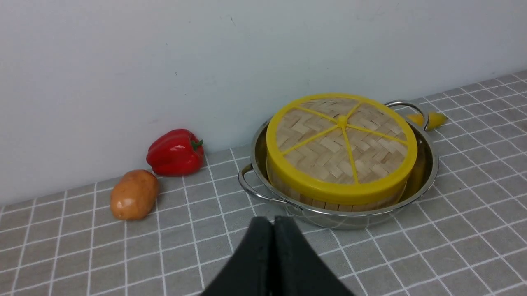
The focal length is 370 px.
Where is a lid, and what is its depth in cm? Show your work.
Pixel: (343, 144)
Endpoints: (266, 142), (416, 154)
Apparent span = √((416 - 266)² + (154 - 142)²) = 150 px
Real span ≈ 19.8 cm
Depth = focal length × real span / apparent span = 370 × 19.8 / 150 = 48.8 cm
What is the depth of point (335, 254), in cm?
50.0
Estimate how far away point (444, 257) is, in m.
0.48
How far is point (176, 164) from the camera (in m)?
0.61
